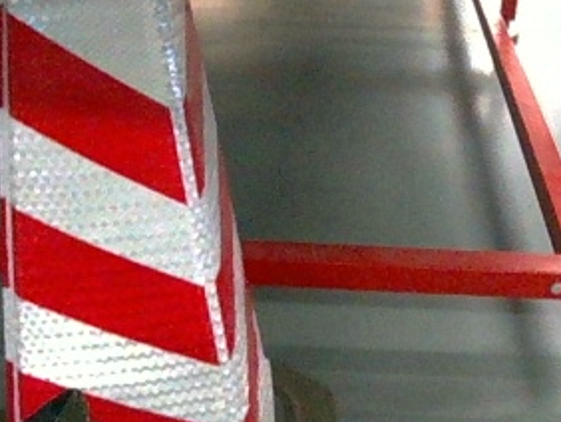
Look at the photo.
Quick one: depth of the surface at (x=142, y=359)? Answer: About 58.4cm.
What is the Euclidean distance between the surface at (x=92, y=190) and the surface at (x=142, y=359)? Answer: About 13.3cm.
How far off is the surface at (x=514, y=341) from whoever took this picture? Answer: About 98.2cm.
